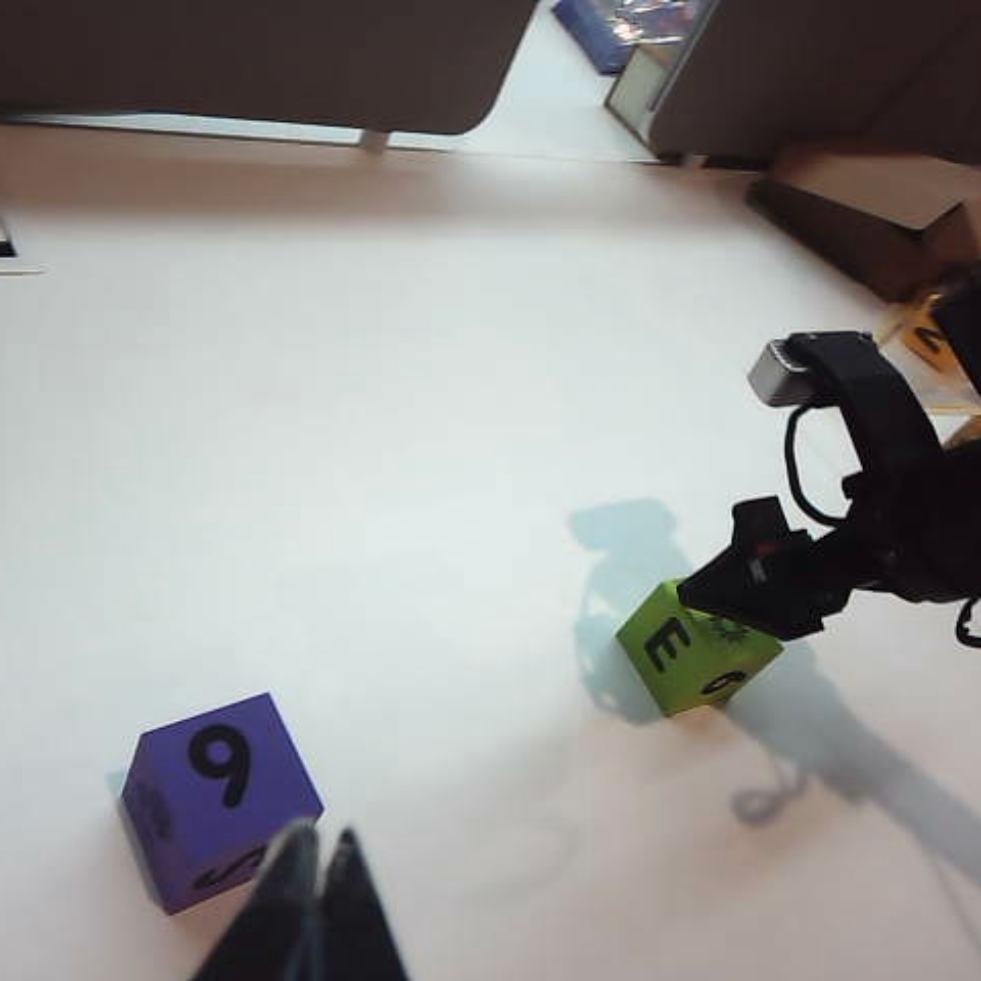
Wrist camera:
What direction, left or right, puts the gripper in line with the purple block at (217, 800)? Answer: Left.
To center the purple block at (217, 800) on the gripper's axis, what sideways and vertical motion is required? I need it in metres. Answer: Left by 0.061m / down by 0.170m.
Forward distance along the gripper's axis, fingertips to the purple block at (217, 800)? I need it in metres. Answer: 0.165m.
